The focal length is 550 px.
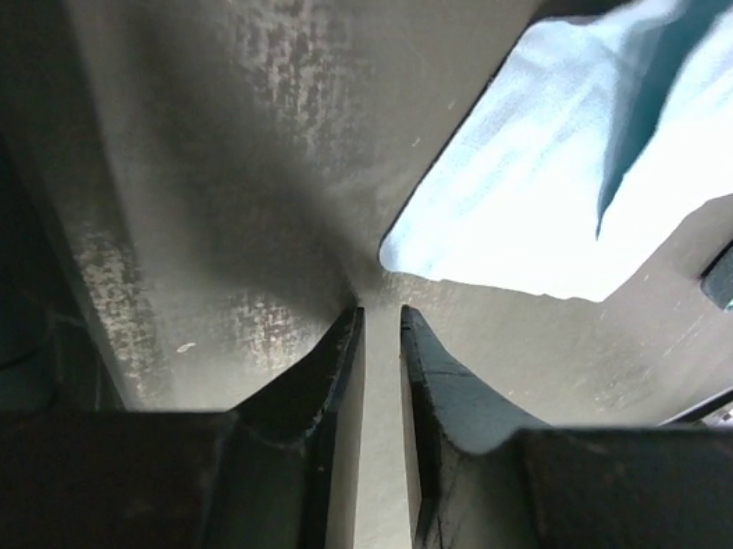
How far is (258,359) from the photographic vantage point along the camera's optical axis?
0.144 metres

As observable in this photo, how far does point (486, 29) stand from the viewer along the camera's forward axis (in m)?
0.104

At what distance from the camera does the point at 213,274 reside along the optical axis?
116mm

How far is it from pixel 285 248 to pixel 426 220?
1.47 inches

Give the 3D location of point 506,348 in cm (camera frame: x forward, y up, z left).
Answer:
(21.4, -2.9, -5.5)

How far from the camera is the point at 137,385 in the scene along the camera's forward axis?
0.423ft

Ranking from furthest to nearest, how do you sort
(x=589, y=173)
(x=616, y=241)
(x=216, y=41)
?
(x=616, y=241), (x=589, y=173), (x=216, y=41)

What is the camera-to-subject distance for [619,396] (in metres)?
0.357

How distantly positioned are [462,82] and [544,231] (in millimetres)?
71

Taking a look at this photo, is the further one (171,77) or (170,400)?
(170,400)

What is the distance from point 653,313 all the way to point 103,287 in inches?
10.14

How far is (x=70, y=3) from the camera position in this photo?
0.070 m

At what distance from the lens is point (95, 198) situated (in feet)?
0.299

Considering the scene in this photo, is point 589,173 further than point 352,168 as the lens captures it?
Yes

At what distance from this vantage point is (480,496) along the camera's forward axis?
0.048 m

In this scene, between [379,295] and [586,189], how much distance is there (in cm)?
7.1

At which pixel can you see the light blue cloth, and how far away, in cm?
[551,210], 16.0 cm

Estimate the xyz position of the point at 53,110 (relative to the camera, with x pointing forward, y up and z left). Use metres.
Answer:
(0.079, 0.024, 0.046)
